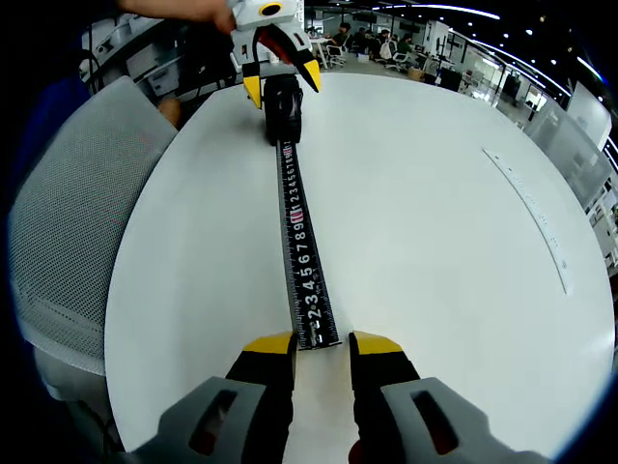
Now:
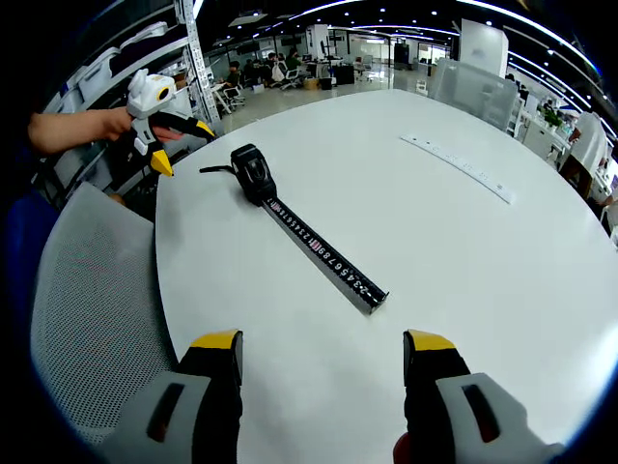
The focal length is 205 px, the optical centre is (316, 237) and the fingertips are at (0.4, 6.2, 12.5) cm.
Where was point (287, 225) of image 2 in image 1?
[283, 177]
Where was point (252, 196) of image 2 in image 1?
[270, 130]
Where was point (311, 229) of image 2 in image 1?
[303, 192]
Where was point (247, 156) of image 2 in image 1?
[281, 84]
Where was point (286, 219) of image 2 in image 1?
[287, 170]
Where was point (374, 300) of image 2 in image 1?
[317, 337]
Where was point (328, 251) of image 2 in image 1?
[305, 231]
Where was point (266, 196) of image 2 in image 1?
[286, 136]
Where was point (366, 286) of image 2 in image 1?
[320, 310]
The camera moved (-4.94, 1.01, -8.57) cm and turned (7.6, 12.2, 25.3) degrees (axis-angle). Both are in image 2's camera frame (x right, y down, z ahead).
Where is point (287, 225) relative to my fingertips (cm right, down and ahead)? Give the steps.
Same point in image 1: (283, 177)
Lens distortion: small
Corrected for the turn = (283, 177) rotated by (-7.6, -12.2, -25.3) degrees = (221, 232)
Disparity in x = 221 − 287 = -66 px
Pixels from centre = 221 − 316 = -95 px
Depth = (focal length × move right − pixels from centre × move ahead) ÷ disparity = (205 × (-4.94) − (-95) × (-8.57)) ÷ (-66) = (-1012.7 − 814.15) ÷ (-66) = -1826.85 ÷ (-66) = 27.7 cm
Right of the camera = (x − centre x) × depth ÷ focal length = (287 − 316) × 27.7 ÷ 205 = -3.9 cm
Down from the camera = (y − centre y) × depth ÷ focal length = (225 − 237) × 27.7 ÷ 205 = -1.6 cm
Offset = (right, down, depth) − fingertips = (-3.9, -1.6, 27.7) − (0.4, 6.2, 12.5) = (-4.3, -7.8, 15.2) cm
Is that point where the fingertips would close? no
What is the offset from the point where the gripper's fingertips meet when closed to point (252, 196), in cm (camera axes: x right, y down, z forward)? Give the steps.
Same point in image 1: (270, 130)
Lens distortion: too large to triangulate
Depth by eye ≈ 30.7 cm
Right of the camera ≈ -10.1 cm
Down from the camera ≈ -6.4 cm
Offset = (right, down, depth) − fingertips = (-10.1, -6.4, 30.7) − (0.4, 6.2, 12.5) = (-10.5, -12.6, 18.2) cm
Is that point where the fingertips would close? no
